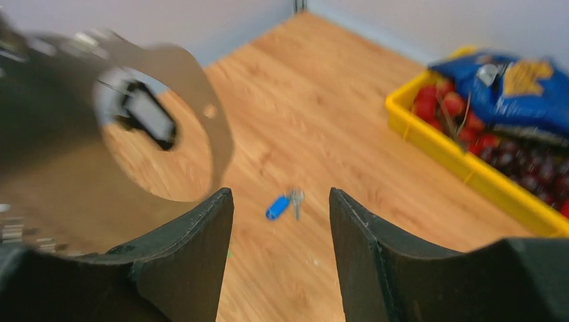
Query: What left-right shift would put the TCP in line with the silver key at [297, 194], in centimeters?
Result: right 3.2 cm
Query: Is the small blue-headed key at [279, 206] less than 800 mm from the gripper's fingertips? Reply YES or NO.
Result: YES
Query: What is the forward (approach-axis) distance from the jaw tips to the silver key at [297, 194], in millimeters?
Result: approximately 186 mm
